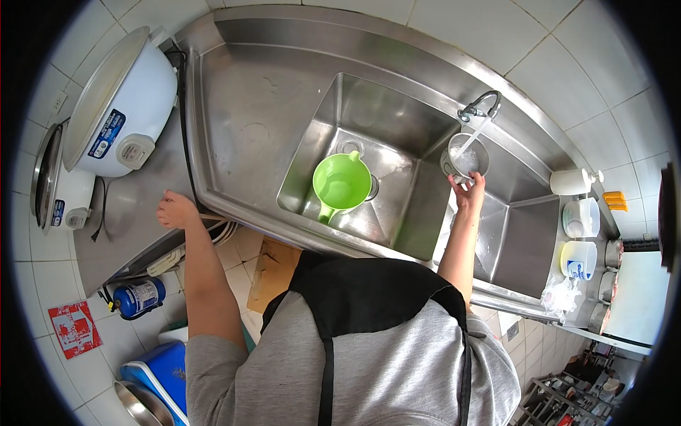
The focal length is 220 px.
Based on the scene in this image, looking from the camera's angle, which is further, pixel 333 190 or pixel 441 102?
pixel 333 190

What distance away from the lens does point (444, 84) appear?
0.530 meters

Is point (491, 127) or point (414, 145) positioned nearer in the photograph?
point (491, 127)

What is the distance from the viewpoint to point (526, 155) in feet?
1.785

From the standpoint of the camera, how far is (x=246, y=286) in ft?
4.158

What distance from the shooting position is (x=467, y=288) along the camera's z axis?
37.7 centimetres

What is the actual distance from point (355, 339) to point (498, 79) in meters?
0.689

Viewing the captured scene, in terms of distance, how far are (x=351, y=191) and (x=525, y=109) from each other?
2.289ft

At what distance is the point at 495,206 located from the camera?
871 millimetres

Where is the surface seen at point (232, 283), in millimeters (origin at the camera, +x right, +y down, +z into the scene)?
(-740, 434, 1261)

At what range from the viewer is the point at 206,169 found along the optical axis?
1.576 feet

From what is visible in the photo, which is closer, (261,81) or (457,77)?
(457,77)

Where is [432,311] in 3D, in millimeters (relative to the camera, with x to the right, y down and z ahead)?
(107, 113, 232)

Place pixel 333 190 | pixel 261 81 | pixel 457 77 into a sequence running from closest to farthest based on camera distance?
pixel 457 77
pixel 261 81
pixel 333 190

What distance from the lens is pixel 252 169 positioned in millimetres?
503

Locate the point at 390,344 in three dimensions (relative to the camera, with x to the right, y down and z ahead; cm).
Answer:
(4.9, 13.4, 20.0)

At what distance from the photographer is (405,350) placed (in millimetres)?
192

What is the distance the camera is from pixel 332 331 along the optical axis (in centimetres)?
21.2

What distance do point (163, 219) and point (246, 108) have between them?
1.244 ft

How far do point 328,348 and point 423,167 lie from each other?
2.780 feet

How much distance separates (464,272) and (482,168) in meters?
0.287

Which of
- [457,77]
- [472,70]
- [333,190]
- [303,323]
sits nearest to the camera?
[303,323]

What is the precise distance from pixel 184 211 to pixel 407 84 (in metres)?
0.689
